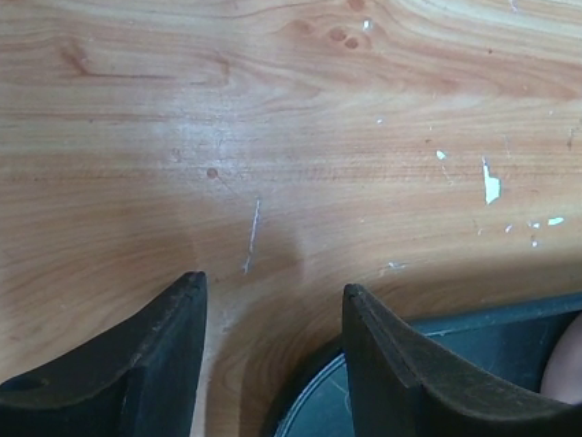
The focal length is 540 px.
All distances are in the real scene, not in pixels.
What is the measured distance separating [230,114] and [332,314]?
0.242ft

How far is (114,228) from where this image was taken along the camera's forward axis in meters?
0.136

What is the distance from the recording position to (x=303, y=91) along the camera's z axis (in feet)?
0.495

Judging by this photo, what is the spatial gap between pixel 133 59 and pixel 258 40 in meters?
0.033

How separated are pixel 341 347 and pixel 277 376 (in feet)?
0.100

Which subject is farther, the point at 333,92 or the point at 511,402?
the point at 333,92

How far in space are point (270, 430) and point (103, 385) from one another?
0.328 ft

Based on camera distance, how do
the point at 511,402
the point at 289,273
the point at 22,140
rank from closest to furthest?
the point at 511,402 < the point at 22,140 < the point at 289,273

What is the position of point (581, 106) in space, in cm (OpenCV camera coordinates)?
(11.1, -4.3, 20.6)

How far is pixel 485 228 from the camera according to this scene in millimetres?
199

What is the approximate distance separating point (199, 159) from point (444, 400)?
0.094 metres

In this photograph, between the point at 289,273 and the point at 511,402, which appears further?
the point at 289,273

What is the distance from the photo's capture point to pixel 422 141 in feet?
0.574

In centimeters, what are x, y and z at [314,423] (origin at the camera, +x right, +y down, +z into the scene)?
(0.8, 7.0, 18.2)

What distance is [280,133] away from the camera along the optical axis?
151 mm

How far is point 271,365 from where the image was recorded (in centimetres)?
17.0

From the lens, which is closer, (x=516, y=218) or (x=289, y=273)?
(x=289, y=273)

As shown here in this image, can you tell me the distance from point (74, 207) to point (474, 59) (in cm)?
13.2

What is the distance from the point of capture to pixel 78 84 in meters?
0.123

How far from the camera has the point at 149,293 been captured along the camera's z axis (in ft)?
0.475

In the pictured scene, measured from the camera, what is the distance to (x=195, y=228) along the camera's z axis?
5.75 inches

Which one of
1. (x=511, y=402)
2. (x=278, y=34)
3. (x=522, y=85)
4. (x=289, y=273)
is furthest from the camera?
(x=522, y=85)

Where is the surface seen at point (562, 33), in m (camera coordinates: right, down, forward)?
(0.096, -0.066, 0.192)
